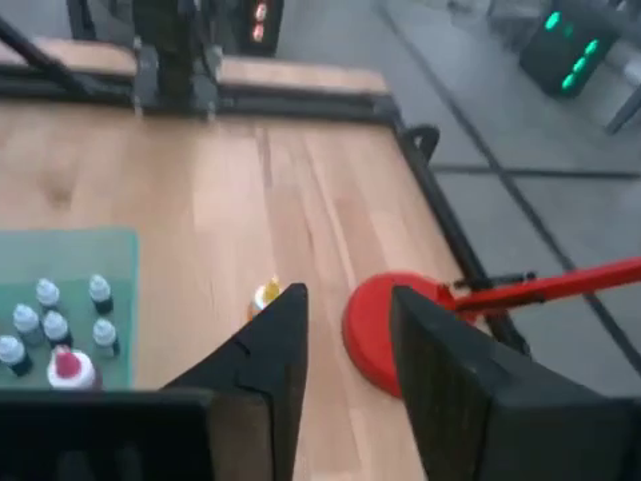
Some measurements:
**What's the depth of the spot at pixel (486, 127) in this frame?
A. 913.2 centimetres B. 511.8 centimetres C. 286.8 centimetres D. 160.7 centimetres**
C

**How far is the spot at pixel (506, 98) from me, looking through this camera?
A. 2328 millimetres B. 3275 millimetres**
B

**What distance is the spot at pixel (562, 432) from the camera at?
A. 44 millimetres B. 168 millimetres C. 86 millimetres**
A

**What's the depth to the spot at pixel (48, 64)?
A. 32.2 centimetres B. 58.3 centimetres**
B

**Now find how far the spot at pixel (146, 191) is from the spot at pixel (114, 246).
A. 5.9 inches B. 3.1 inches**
A

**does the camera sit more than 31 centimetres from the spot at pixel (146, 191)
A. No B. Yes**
B

